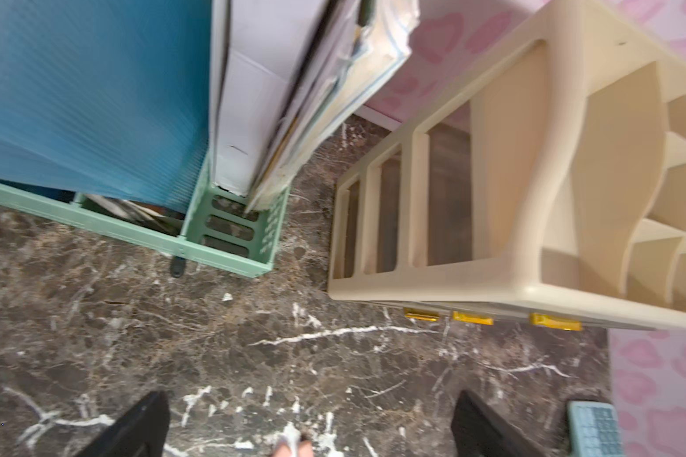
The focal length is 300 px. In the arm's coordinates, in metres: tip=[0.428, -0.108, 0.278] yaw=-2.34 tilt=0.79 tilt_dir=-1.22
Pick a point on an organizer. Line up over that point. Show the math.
Organizer: at (551, 197)
Going straight down, the gripper lands at: (213, 339)
Offset right in the image ≈ 0.129 m
Offset up in the image ≈ 0.080 m
Image right, in the arm's axes = (cos(yaw), sin(yaw)) = (cos(-2.34), sin(-2.34)) = (-0.696, -0.718)
Image up, in the arm's axes = (-sin(yaw), cos(yaw)) = (0.718, -0.696)
Move = offset right × image right + offset up × image up = 0.129 × (-0.696, -0.718) + 0.080 × (0.718, -0.696) = (-0.032, -0.148) m
Goal = tip + move = (0.428, -0.108) + (-0.032, -0.148) = (0.396, -0.256) m
Length of the move = √((-0.032)² + (-0.148)²) = 0.151 m
Lined up to begin with (within 0.02 m)? 0.151 ≥ 0.02, so no
